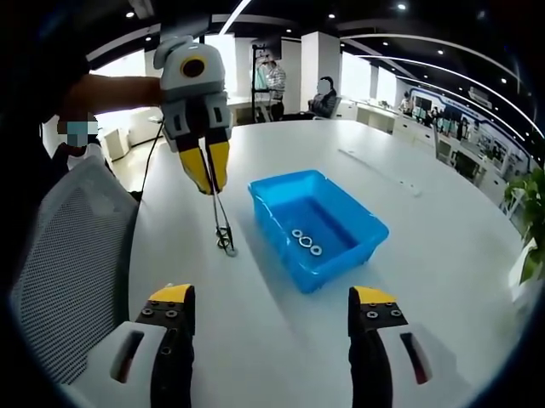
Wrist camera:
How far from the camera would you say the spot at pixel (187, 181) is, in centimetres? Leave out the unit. 37
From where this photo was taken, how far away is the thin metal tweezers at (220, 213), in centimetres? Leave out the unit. 28
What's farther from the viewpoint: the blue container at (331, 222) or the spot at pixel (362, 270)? blue container at (331, 222)
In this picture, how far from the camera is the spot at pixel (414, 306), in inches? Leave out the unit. 6
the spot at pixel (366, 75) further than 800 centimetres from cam no
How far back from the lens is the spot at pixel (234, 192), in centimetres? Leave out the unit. 33
